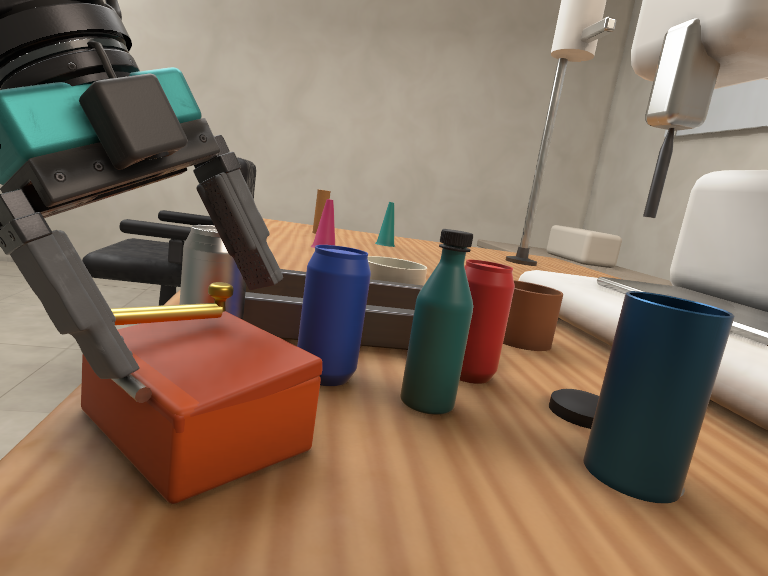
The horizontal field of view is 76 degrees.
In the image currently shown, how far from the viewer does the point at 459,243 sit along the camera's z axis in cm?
35.6

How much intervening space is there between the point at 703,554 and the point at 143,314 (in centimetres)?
33.7

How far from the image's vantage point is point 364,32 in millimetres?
3614

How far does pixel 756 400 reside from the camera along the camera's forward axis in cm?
43.6

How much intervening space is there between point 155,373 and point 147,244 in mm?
2081

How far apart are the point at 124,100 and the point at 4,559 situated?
195mm

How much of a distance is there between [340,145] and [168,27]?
141.3 centimetres

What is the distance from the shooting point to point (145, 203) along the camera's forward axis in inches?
142.45

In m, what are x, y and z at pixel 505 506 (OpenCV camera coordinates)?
(0.068, 0.122, 0.274)

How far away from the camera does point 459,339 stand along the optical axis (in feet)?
1.193

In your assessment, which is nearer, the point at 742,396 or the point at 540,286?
the point at 742,396

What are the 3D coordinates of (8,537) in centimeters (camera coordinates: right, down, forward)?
(-15.4, 10.3, 20.1)

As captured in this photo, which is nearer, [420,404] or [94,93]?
[94,93]

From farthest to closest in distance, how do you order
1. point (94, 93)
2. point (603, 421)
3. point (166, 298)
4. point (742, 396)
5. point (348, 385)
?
point (166, 298), point (742, 396), point (348, 385), point (603, 421), point (94, 93)

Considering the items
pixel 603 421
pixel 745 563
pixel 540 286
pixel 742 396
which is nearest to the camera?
pixel 745 563

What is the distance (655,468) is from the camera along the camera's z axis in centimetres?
29.6

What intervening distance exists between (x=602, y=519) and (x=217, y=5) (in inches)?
157.30

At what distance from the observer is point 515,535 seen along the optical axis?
25.0cm

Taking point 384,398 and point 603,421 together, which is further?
point 384,398

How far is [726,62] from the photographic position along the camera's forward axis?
610mm

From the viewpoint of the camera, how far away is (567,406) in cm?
40.3

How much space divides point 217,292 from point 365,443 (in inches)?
5.40

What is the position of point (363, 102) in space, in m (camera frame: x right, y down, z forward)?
(-0.156, -1.413, 3.721)
